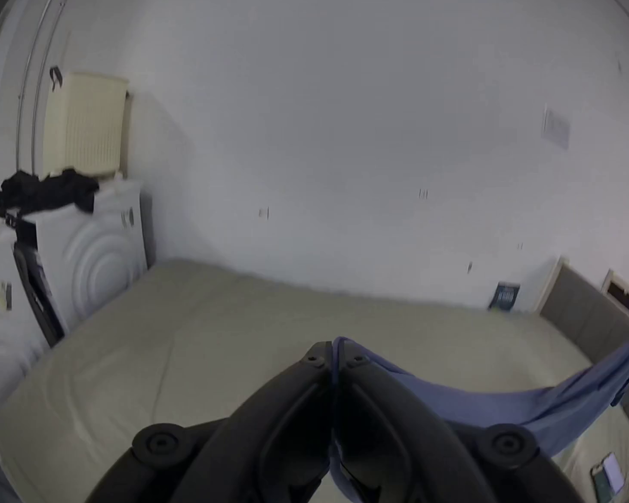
The surface at [509, 165] sits 806mm from the camera.
The surface at [192, 289] lies at roughly 863mm from the camera.
The surface at [430, 134] has a depth from the camera of 818mm.
Along the camera's viewing axis, the surface at [169, 396] is 464mm out.
